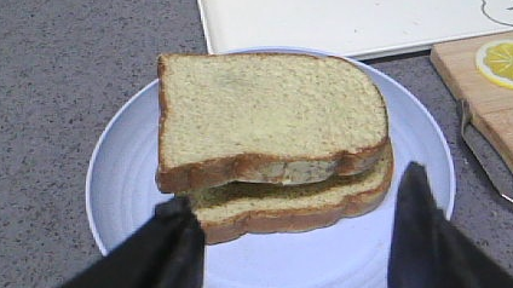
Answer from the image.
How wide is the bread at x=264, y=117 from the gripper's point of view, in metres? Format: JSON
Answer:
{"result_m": 0.136}
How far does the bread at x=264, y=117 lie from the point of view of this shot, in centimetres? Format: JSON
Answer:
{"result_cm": 35.4}
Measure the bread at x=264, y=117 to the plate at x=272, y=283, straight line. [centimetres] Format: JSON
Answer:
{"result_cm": 9.5}
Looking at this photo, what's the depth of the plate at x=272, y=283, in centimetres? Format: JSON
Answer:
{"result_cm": 33.8}
